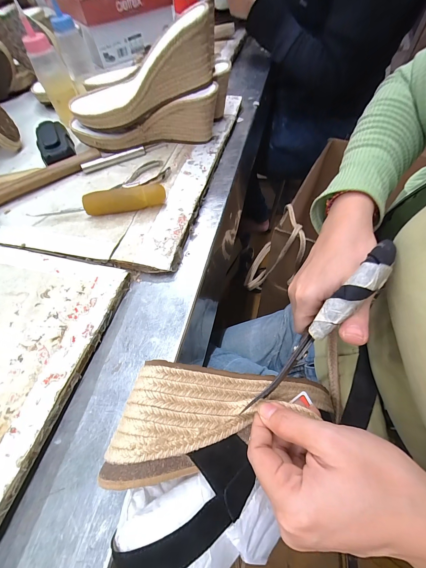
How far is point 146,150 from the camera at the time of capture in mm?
429

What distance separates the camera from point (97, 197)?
1.099 ft

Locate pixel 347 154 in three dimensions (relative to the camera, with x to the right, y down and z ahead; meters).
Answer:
(0.146, -0.136, 0.282)

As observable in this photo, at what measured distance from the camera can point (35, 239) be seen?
331mm

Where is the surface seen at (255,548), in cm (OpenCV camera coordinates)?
(2.7, 17.2, 14.0)

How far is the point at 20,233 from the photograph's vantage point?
0.34 metres

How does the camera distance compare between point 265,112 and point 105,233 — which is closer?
point 105,233

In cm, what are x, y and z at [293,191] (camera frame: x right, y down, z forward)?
(40.4, -44.4, 128.3)

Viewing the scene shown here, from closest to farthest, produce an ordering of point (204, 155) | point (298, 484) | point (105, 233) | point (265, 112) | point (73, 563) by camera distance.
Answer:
point (298, 484) < point (73, 563) < point (105, 233) < point (204, 155) < point (265, 112)

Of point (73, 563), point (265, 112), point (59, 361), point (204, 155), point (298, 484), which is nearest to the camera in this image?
point (298, 484)

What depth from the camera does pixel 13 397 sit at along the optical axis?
210 millimetres

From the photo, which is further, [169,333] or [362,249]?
[169,333]

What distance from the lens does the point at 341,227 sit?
0.23 meters

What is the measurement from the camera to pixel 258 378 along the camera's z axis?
0.21m

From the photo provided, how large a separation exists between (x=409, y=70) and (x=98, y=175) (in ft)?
1.31

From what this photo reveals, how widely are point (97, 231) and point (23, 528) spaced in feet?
0.98

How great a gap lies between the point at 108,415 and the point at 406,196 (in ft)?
1.08

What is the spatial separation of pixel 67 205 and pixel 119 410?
295 mm

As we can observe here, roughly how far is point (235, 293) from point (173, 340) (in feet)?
2.84

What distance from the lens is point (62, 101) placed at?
0.46 meters

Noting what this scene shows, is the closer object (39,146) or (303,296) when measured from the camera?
(303,296)

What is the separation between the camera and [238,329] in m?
0.42

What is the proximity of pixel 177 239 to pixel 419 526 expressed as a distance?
0.30 meters
